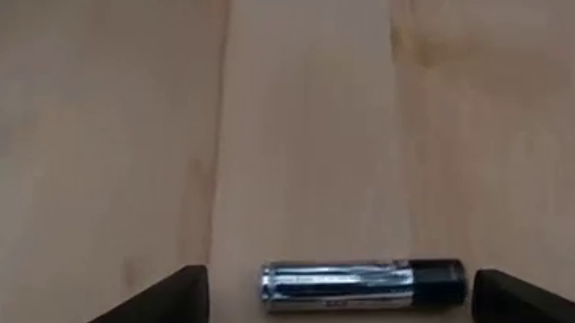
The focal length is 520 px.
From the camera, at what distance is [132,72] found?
0.495ft

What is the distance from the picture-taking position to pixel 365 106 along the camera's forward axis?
0.479 ft

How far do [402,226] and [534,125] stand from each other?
0.163ft

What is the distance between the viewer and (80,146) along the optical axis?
139mm

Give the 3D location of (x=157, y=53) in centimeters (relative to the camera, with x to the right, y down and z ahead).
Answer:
(-3.8, -3.1, 15.5)

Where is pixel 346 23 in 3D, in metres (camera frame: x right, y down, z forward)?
(0.018, -0.042, 0.161)

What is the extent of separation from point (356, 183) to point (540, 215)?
47 millimetres

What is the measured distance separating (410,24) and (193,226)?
0.296 feet

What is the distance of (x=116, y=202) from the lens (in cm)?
13.1

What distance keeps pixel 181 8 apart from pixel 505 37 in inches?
3.90

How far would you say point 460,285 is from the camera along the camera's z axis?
0.113 m

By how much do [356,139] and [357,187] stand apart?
1.4 centimetres

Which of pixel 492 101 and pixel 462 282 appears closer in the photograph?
pixel 462 282

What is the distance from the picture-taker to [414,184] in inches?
5.28

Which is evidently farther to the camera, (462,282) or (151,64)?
(151,64)

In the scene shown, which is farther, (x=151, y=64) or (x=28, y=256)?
(x=151, y=64)

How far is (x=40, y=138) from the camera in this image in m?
0.140

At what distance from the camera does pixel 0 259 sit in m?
0.123

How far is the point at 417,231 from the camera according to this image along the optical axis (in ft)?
0.419

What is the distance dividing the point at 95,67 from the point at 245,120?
47mm

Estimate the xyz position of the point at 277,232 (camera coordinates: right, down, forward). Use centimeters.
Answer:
(-0.2, 1.8, 12.7)
